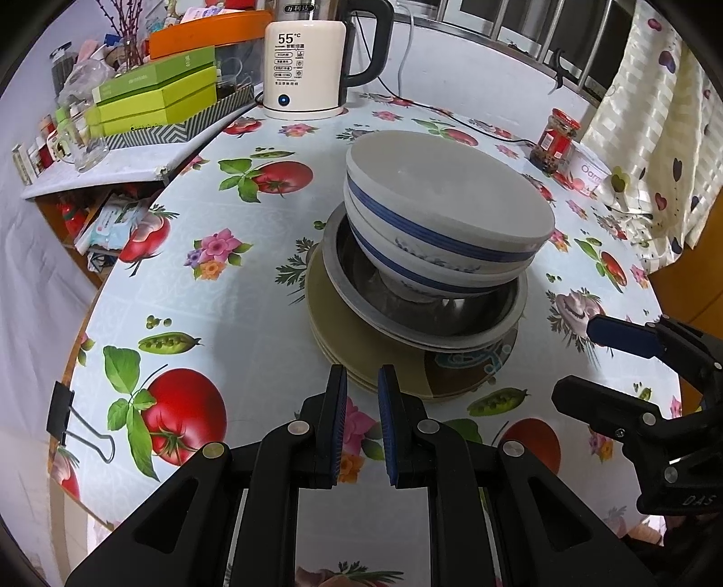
How far is the spot at pixel 477,87 from where the picture was taken?
=> 504 millimetres
The spot at pixel 345,243 — depth?
=> 167 millimetres
How far off is the spot at pixel 288,241 from whoever took this picture?
=> 227 millimetres
